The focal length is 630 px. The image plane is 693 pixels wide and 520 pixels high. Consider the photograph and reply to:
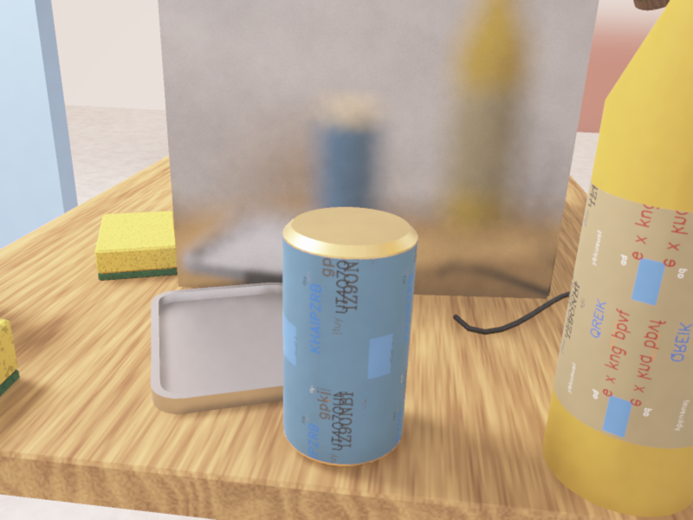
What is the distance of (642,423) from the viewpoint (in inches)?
11.08

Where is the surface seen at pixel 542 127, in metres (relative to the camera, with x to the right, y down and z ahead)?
(0.148, -0.099, 0.473)

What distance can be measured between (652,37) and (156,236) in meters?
0.425

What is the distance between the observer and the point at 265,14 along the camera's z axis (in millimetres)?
444

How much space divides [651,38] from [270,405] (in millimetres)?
271

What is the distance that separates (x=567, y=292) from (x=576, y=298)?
0.244 meters

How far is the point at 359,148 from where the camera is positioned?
47.9 cm

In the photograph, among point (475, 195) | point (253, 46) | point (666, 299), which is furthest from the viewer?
point (475, 195)

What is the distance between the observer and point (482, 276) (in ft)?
1.700

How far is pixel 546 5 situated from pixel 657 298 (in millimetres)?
265

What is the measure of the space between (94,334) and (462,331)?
26.5 cm

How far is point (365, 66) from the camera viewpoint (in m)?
0.457

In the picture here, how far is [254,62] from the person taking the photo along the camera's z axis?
0.457 meters

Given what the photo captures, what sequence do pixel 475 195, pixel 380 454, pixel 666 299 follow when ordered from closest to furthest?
pixel 666 299 < pixel 380 454 < pixel 475 195

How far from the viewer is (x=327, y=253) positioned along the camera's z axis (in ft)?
0.914

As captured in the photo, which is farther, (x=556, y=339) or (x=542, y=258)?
(x=542, y=258)

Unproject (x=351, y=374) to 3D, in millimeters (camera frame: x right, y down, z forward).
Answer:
(2, 55, 299)

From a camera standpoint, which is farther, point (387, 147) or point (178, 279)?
point (178, 279)

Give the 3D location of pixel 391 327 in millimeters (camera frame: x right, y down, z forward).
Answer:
(21, 32, 297)

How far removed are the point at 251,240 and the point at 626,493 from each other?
0.323 metres

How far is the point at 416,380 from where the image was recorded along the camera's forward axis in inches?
15.83

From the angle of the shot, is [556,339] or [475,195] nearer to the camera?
[556,339]

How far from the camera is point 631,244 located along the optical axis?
0.262 m
